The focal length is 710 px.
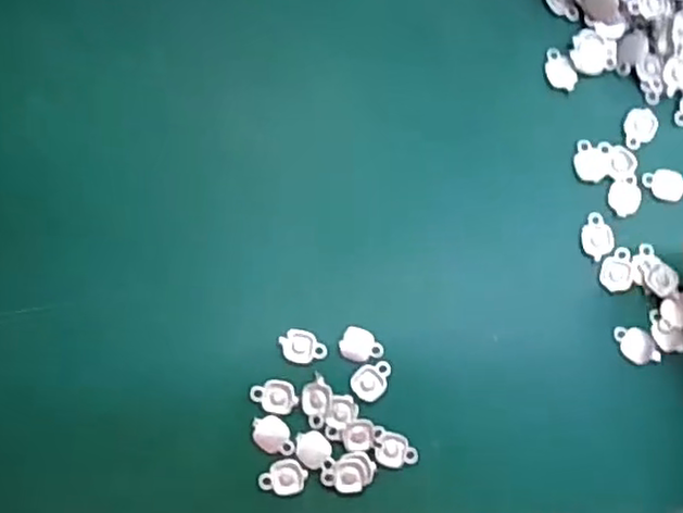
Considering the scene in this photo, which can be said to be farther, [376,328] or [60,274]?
[60,274]

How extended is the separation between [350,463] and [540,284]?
0.266ft

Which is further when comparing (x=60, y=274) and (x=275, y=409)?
(x=60, y=274)

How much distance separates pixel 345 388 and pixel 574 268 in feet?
0.266

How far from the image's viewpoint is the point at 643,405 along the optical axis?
0.220 meters

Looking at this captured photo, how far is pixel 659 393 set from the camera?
0.220 metres

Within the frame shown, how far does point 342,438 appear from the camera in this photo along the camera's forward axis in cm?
21.4

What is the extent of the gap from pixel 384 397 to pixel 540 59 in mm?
121

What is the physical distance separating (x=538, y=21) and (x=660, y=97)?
0.047m

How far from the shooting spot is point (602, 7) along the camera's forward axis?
0.750 ft

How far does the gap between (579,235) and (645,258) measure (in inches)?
0.85

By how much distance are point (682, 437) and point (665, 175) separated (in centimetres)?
8.2

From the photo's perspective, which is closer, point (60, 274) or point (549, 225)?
point (549, 225)

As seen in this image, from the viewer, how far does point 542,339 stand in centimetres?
22.2

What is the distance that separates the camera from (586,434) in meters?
0.218

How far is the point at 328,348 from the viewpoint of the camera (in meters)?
0.218

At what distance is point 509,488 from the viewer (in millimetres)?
215

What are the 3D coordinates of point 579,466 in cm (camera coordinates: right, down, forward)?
(7.2, 6.4, 21.6)

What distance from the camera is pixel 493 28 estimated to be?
0.238 meters

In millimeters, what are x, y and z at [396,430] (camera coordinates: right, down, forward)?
(17, 53, 216)

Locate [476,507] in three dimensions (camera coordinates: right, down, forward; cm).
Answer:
(4.1, 7.5, 21.4)
